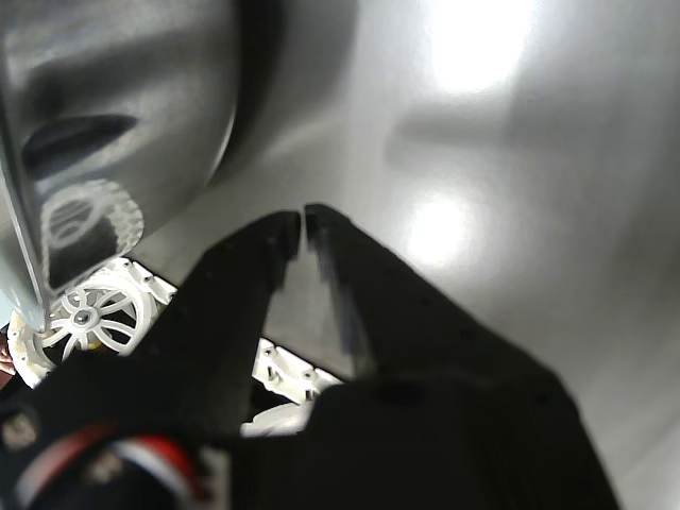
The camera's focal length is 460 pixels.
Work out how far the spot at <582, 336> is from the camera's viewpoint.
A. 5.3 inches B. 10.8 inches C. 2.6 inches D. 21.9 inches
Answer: A
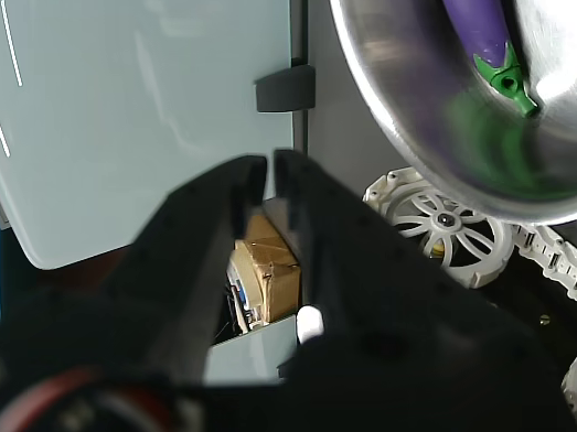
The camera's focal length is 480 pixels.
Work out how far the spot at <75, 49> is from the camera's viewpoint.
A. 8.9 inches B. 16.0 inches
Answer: B
